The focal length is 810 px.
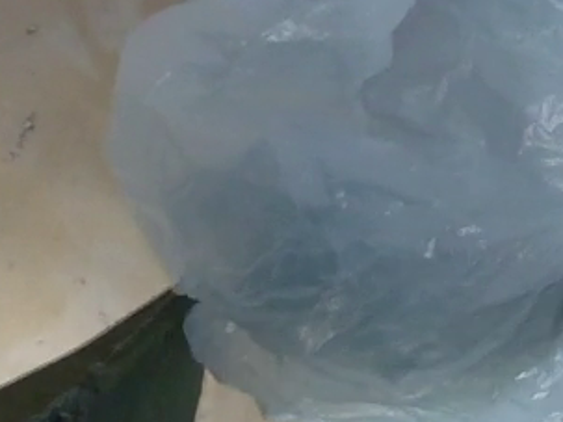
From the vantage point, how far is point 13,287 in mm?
181

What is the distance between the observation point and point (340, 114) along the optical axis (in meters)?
0.133

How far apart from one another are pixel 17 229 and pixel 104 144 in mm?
26

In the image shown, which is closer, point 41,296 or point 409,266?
point 409,266

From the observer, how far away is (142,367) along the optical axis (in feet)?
0.374

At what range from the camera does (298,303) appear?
0.136 meters

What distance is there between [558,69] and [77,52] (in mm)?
100

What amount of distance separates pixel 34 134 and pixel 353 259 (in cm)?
7.9

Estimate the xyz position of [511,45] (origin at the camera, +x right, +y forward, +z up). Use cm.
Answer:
(4.1, 13.7, 2.9)

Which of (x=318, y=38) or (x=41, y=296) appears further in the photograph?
(x=41, y=296)

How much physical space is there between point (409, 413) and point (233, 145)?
58 mm

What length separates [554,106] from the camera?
5.40 inches

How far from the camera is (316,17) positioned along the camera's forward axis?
133 millimetres

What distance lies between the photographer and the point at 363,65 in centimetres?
13.4

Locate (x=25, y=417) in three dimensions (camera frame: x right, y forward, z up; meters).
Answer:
(-0.027, 0.090, -0.022)

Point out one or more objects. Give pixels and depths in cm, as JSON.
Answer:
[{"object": "bag", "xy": [422, 125], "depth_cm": 13.4}]

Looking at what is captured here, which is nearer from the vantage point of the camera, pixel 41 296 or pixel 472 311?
pixel 472 311

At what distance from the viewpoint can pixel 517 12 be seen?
0.138 meters
